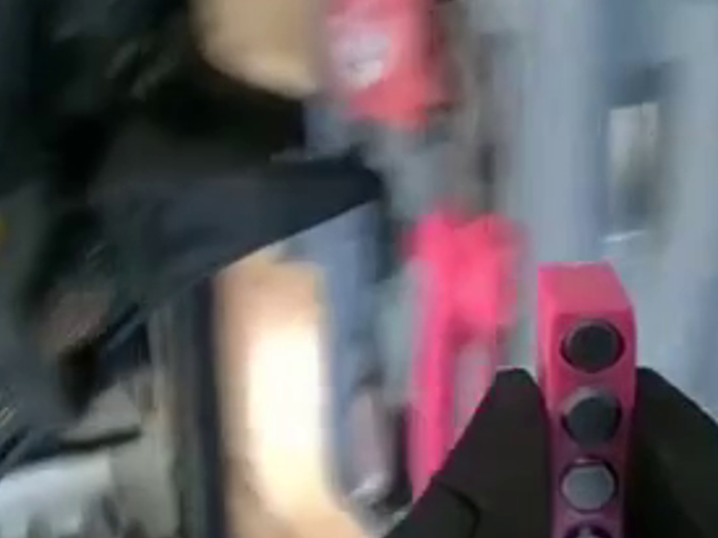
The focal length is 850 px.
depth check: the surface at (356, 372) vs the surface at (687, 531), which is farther surface at (356, 372)
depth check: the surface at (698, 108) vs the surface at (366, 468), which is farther surface at (366, 468)
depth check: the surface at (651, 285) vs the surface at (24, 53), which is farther surface at (24, 53)
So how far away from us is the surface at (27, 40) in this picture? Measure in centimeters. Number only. 26.0
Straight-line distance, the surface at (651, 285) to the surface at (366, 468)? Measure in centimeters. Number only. 17.1
